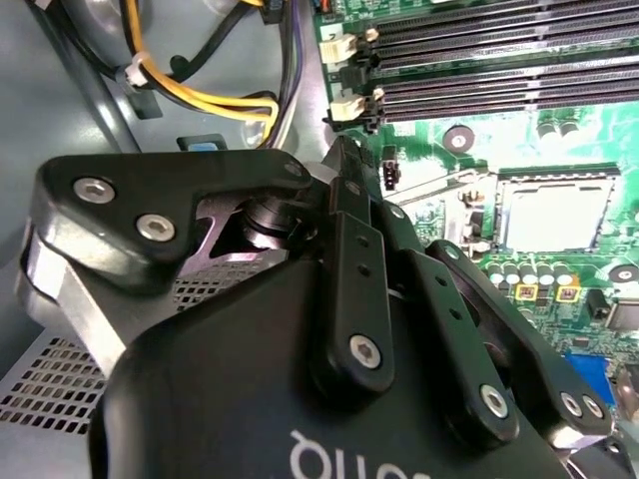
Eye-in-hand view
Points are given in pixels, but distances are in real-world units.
Query: How far does the spot at pixel column 503, row 170 sit from the spot at pixel column 182, row 193? Round it.
Result: They're about 13 centimeters apart.
Query: For this image, is the spot at pixel column 96, row 258 less than 4 centimeters away from the camera?
Result: No.
Query: Give an estimate of the distance between the spot at pixel column 343, row 241 and the spot at pixel column 307, row 318. Round it.
Result: Close to 2 centimeters.
Query: Find the depth of the spot at pixel column 249, row 43. Round it.
Result: 16 centimeters, roughly.
Query: Now find how far the spot at pixel column 249, row 43 is from the spot at pixel column 312, row 281. Round it.
Result: Estimated: 12 centimeters.
Query: Has the spot at pixel column 312, row 281 got more than 21 centimeters of space between it and the camera?
Result: No.
